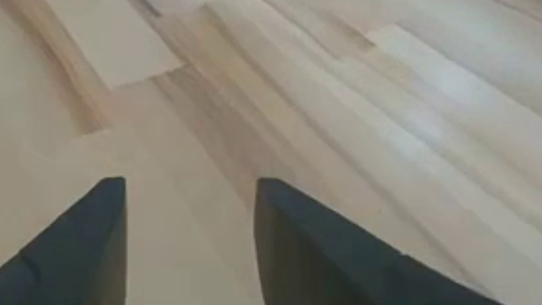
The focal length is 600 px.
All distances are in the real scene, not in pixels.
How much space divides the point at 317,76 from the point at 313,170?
0.213 feet

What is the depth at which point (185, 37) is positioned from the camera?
318 mm

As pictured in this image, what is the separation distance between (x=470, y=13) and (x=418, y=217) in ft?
0.53

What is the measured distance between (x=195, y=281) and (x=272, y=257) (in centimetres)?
11.6

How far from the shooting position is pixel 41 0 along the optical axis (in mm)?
337

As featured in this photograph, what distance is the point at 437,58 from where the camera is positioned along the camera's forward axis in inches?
12.65

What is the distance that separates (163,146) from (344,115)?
8.3 centimetres

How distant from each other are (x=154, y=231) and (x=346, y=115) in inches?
4.20

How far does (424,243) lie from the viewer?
233 mm

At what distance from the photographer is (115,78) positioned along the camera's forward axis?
0.940 feet

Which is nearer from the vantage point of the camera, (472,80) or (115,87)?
(115,87)

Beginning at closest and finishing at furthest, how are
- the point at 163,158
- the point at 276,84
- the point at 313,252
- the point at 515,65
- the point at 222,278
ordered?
the point at 313,252 < the point at 222,278 < the point at 163,158 < the point at 276,84 < the point at 515,65

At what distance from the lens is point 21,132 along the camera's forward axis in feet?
0.83

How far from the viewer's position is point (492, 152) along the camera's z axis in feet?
0.90

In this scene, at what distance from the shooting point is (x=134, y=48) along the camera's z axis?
0.31 metres

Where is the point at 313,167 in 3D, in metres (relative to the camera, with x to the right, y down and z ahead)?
(0.016, 0.006, 0.255)

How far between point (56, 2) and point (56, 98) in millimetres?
94

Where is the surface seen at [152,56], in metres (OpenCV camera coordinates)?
(-0.061, -0.050, 0.304)

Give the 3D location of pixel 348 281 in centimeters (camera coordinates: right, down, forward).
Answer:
(0.8, 1.5, 7.5)

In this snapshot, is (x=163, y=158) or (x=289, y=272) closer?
(x=289, y=272)

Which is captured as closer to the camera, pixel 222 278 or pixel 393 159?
pixel 222 278

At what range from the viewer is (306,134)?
0.888 ft

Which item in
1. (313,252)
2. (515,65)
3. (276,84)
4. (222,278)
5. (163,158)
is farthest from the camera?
(515,65)
